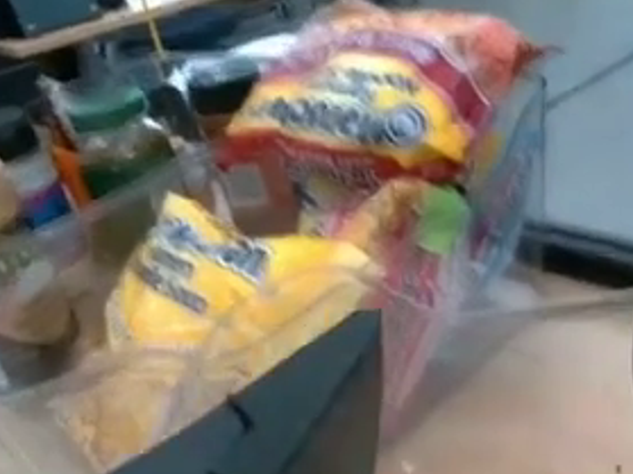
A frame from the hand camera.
Range to the spot at pixel x=178, y=386?
(a) 0.14 meters
(b) 0.27 meters
b

Range to the spot at pixel x=588, y=214?
(a) 4.02 meters
(b) 7.87 meters
(c) 2.05 meters
c

Range to the spot at pixel x=436, y=21?
(a) 0.32 meters
(b) 0.89 meters
(c) 0.19 meters
(d) 0.54 meters
a

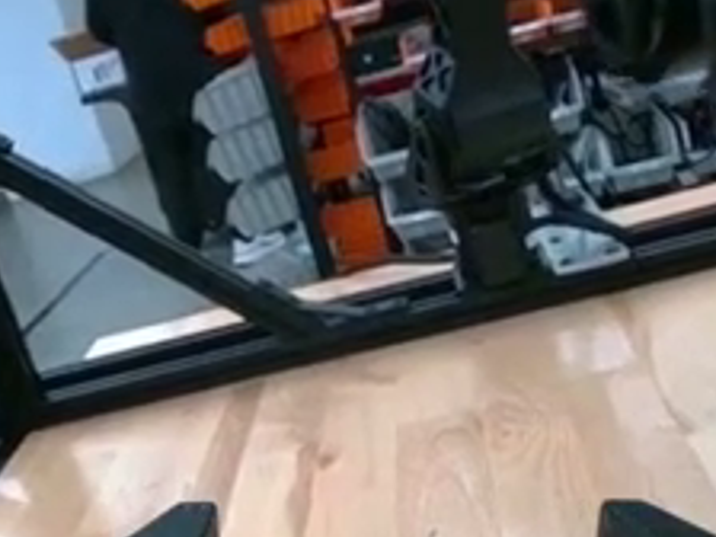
Range to the spot at pixel x=353, y=174?
(a) 1.23 meters
(b) 2.65 meters
b

Range to the spot at pixel x=132, y=52?
(a) 0.83 meters
(b) 2.73 meters
(c) 1.51 meters
b

Range to the spot at pixel x=481, y=206?
(a) 1.93 meters
(b) 0.69 meters
(c) 1.16 meters
(d) 3.22 meters
b

